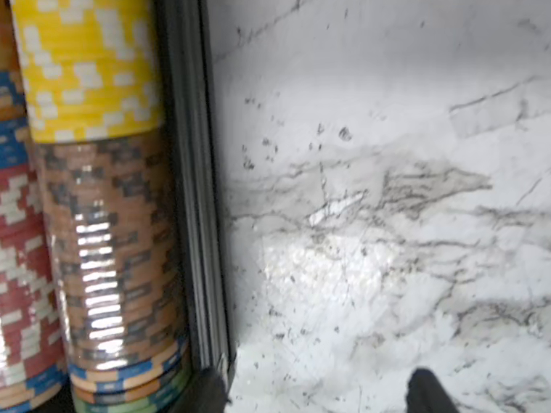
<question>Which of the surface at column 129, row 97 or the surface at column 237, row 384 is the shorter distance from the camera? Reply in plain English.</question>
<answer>The surface at column 129, row 97.</answer>
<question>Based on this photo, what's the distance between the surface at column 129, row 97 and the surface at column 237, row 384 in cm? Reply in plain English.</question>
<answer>It comes to 11.9 centimetres.</answer>
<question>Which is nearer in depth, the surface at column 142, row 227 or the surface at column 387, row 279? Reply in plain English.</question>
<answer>It looks like the surface at column 142, row 227 is nearer.</answer>
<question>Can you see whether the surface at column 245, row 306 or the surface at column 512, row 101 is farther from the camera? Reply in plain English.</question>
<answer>Probably the surface at column 245, row 306.</answer>
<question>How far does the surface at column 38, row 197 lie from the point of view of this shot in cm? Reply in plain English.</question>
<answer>The camera is 16.1 centimetres from the surface at column 38, row 197.</answer>
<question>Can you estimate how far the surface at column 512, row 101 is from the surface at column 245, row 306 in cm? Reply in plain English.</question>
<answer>Straight line: 12.2 centimetres.</answer>
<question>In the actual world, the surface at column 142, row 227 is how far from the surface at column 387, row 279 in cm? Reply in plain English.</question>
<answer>It comes to 8.9 centimetres.</answer>
